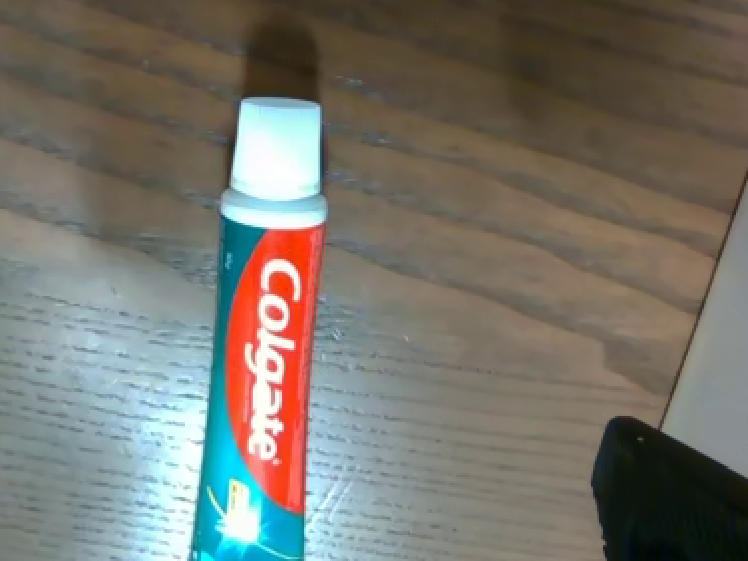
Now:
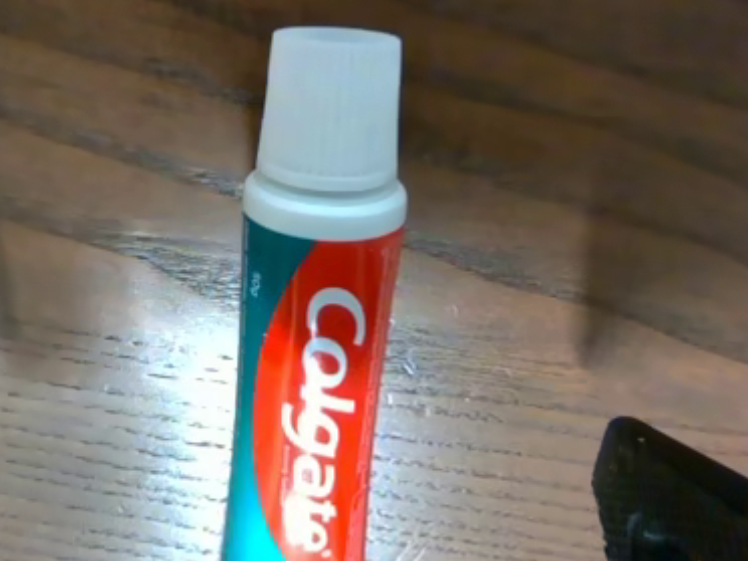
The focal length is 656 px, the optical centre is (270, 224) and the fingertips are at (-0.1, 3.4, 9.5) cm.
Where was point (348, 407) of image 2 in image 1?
[290, 345]
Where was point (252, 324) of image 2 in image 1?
[225, 288]
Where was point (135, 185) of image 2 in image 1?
[145, 201]
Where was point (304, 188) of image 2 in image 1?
[260, 196]
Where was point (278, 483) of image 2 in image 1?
[242, 404]
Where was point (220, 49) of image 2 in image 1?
[207, 110]
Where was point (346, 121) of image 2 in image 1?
[286, 155]
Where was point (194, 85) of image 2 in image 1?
[188, 133]
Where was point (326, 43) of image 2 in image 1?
[274, 107]
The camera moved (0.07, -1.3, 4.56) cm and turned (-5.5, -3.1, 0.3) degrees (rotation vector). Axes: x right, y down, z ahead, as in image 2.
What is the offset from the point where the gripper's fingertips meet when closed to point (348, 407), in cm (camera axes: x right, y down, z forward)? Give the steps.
In image 1: (290, 345)
Lens distortion: small
Corrected for the turn = (290, 345) rotated by (5.5, 3.1, -0.3) degrees = (326, 281)
Disparity in y = 281 - 407 = -126 px
Pixels from centre = 281 - 224 = 57 px
Depth = (focal length * move down - pixels from centre * move ahead) / disparity = (656 * (-1.3) - 57 * 4.56) / (-126) = (-852.8 - 259.92) / (-126) = -1112.72 / (-126) = 8.8 cm
Right of the camera = (x - centre x) * depth / focal length = (348 - 270) * 8.8 / 656 = 1.0 cm
Down from the camera = (y - centre y) * depth / focal length = (407 - 224) * 8.8 / 656 = 2.5 cm
From the fingertips = (right, down, depth) - fingertips = (1.0, 2.5, 8.8) - (-0.1, 3.4, 9.5) = (1.1, -0.9, -0.7) cm
Between the fingers? maybe
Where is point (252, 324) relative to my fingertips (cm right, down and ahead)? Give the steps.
In image 1: (225, 288)
Lens distortion: small
Corrected for the turn = (225, 288) rotated by (5.5, 3.1, -0.3) degrees = (261, 225)
Disparity in y = 225 - 324 = -99 px
Pixels from centre = 225 - 224 = 1 px
Depth = (focal length * move down - pixels from centre * move ahead) / disparity = (656 * (-1.3) - 1 * 4.56) / (-99) = (-852.8 - 4.56) / (-99) = -857.36 / (-99) = 8.7 cm
Right of the camera = (x - centre x) * depth / focal length = (252 - 270) * 8.7 / 656 = -0.2 cm
Down from the camera = (y - centre y) * depth / focal length = (324 - 224) * 8.7 / 656 = 1.3 cm
From the fingertips = (right, down, depth) - fingertips = (-0.2, 1.3, 8.7) - (-0.1, 3.4, 9.5) = (-0.1, -2.1, -0.8) cm
Between the fingers? no
